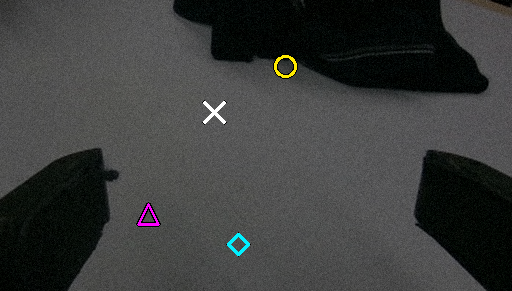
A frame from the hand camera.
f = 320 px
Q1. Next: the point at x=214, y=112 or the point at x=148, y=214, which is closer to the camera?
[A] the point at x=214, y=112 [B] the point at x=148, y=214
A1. [B] the point at x=148, y=214

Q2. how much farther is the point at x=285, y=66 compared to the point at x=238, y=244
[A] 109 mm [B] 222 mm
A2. [A] 109 mm

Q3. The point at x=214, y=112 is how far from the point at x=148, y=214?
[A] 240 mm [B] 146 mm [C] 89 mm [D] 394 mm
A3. [C] 89 mm

